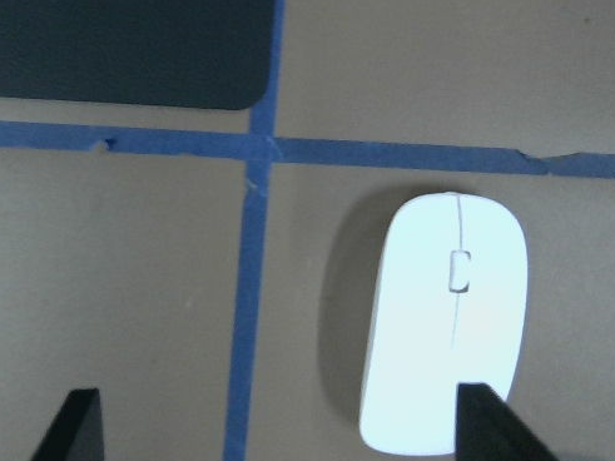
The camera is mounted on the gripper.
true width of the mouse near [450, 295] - 6 cm
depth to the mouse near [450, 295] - 22 cm
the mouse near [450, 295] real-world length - 11 cm
